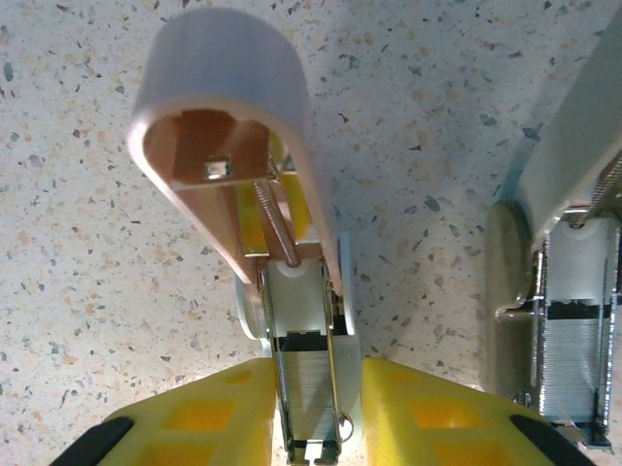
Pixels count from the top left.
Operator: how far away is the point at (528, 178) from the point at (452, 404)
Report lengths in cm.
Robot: 4.8
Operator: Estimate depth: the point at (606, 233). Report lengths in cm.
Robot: 7.9
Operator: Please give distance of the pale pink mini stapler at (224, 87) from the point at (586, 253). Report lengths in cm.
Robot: 8.2
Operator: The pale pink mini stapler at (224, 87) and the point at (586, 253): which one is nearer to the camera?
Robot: pale pink mini stapler at (224, 87)
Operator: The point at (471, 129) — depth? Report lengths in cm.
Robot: 10.2
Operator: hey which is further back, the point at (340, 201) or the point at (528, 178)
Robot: point at (340, 201)
